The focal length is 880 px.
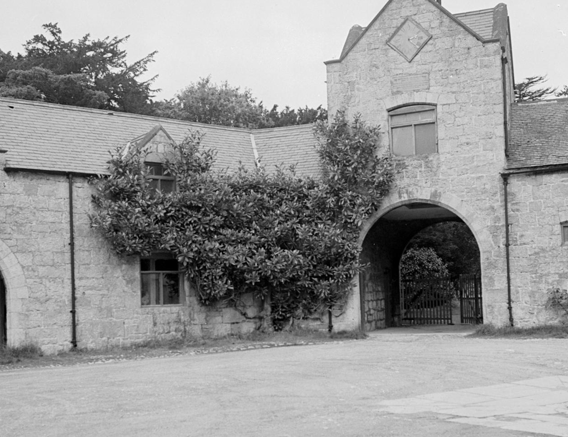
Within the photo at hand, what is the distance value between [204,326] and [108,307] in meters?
2.58

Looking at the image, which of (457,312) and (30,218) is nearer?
(30,218)

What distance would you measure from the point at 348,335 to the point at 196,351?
14.3ft

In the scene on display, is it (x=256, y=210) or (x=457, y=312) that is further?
(x=457, y=312)

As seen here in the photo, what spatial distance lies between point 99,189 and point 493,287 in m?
9.51

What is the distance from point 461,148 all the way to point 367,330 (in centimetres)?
559

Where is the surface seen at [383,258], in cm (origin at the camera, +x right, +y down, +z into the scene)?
(289, 115, 2567)

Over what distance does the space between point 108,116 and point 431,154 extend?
850cm

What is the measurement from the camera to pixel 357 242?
22.3 meters

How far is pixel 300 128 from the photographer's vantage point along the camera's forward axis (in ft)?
82.7

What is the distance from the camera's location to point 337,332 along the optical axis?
22122mm

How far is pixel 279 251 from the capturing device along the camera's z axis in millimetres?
21129

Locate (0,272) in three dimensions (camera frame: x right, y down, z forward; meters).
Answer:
(-6.51, 1.25, 20.20)

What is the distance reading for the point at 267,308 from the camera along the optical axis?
73.4ft

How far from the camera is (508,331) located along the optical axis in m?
20.4

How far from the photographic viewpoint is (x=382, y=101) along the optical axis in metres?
22.4

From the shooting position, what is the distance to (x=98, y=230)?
66.1 feet

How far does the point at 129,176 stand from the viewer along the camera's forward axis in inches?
799

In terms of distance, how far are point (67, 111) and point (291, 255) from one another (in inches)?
275

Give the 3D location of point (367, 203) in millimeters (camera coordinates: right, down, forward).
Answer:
(2068, -384, 21777)
